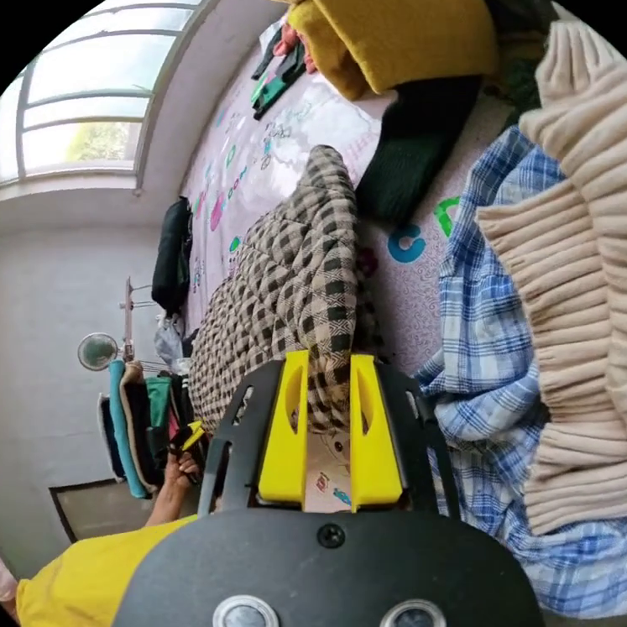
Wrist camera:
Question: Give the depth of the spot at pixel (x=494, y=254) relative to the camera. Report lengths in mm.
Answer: Approximately 138mm.

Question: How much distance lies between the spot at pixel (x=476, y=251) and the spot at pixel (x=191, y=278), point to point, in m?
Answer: Looks like 1.18m.

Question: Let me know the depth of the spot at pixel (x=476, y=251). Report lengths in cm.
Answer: I'd say 16cm.

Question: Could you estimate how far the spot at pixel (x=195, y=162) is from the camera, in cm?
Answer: That's 149cm.

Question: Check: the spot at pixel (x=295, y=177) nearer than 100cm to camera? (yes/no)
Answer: yes

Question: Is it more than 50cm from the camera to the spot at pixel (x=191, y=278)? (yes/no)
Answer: yes

